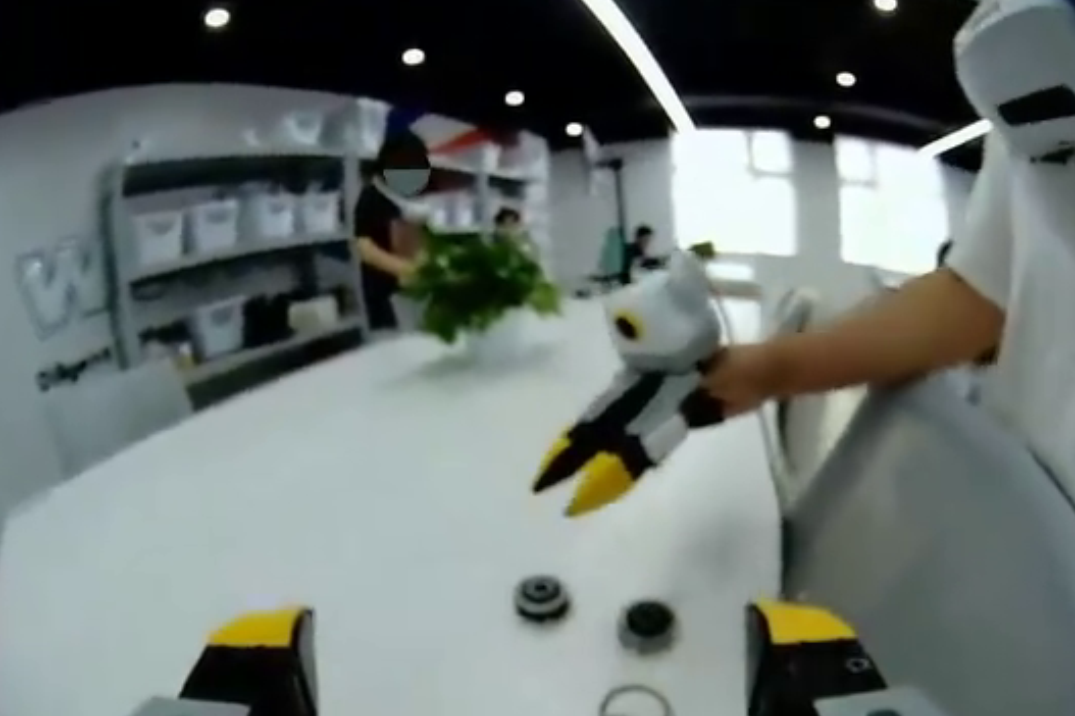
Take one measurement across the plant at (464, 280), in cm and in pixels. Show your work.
Physical size ≈ 28.3 cm
Edges: (410, 296), (535, 260)
Apparent size = √((535 − 410)² + (296 − 260)²) = 130 px
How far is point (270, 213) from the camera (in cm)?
179.2
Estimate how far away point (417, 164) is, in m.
1.48
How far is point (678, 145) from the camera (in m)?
4.33
